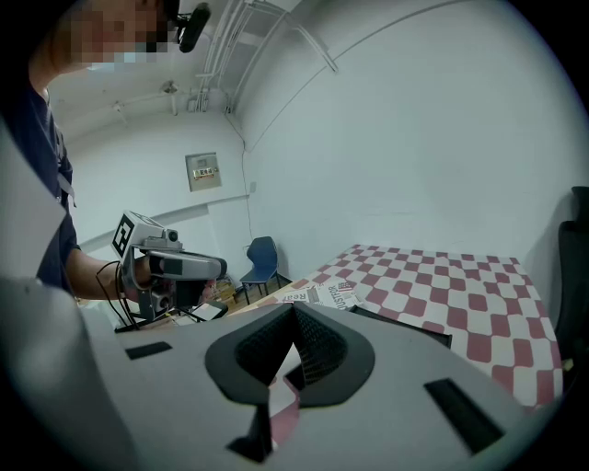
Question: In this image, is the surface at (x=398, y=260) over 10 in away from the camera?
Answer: Yes.

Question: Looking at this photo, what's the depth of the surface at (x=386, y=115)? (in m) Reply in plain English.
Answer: The distance from the camera to the surface at (x=386, y=115) is 0.482 m.

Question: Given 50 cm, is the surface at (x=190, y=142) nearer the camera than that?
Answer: No.

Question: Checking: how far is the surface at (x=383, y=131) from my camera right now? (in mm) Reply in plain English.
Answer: The camera is separated from the surface at (x=383, y=131) by 535 mm.

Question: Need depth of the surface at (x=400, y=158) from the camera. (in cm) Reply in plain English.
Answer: From where the picture was taken, the surface at (x=400, y=158) is about 53.3 cm away.

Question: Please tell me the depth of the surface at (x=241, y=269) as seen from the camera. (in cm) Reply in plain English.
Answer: The depth of the surface at (x=241, y=269) is 198.1 cm.

